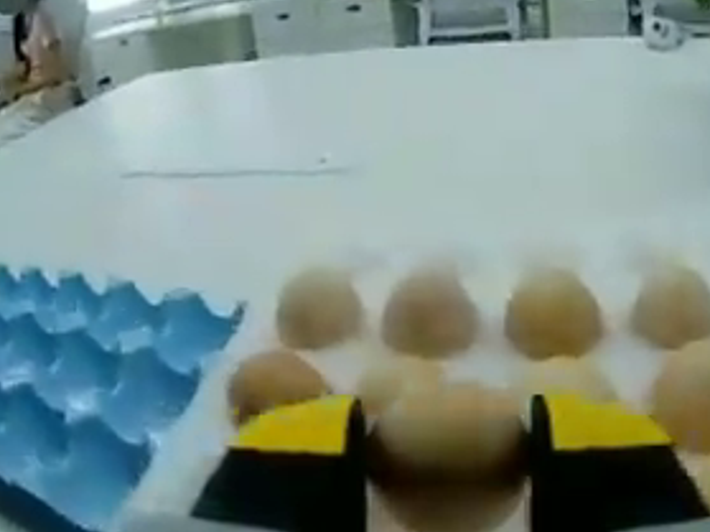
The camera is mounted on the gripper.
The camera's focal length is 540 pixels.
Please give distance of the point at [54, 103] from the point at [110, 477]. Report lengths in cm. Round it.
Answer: Approx. 221 cm
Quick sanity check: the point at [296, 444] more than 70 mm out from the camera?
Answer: Yes
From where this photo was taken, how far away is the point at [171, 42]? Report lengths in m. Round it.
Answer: Approx. 3.02 m
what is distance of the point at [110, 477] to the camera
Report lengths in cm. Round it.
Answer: Approx. 19 cm
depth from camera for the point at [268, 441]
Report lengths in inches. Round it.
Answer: Approx. 4 in
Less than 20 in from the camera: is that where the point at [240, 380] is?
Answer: Yes
